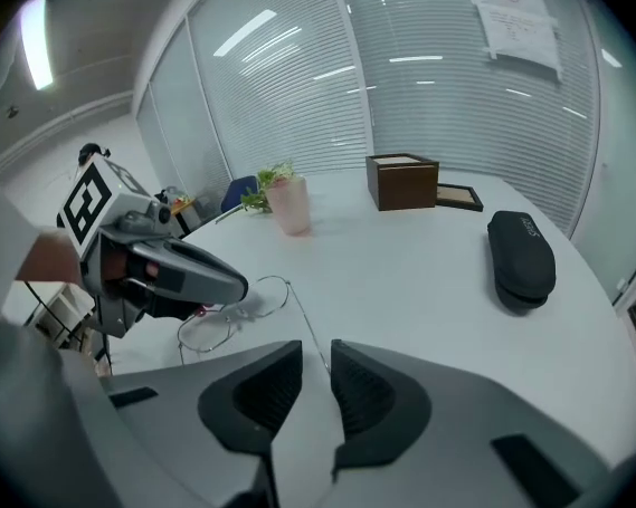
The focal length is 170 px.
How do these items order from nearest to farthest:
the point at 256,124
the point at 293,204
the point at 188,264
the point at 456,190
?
the point at 188,264
the point at 293,204
the point at 456,190
the point at 256,124

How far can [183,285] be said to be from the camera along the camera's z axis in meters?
0.11

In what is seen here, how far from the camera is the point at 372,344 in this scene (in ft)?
0.44

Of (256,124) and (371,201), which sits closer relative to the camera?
(371,201)

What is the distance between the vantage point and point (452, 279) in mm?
166

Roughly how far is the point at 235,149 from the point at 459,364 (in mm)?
1443

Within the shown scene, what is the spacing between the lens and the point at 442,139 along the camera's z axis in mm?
522

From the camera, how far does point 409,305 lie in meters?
0.16

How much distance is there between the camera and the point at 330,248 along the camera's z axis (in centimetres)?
26.8

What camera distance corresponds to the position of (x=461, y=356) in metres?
0.10

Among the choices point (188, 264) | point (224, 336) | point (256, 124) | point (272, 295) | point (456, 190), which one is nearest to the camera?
point (188, 264)

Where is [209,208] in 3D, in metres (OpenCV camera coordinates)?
(-1.209, -0.520, 1.672)

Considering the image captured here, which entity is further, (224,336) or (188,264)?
(224,336)

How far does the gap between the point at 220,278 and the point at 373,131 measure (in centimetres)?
82.6

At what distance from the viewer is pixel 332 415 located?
0.308ft

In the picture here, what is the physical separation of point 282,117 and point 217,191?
3.323 ft

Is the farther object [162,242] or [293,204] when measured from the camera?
[293,204]

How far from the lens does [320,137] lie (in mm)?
753

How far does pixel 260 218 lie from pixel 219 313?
31.4 cm

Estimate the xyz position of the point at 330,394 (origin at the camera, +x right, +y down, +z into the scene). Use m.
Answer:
(0.010, 0.109, 0.107)

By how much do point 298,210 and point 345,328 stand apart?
0.21 meters

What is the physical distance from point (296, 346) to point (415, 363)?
6.7 centimetres

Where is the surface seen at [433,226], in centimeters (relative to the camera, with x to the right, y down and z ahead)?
(20.1, -5.0, 26.2)
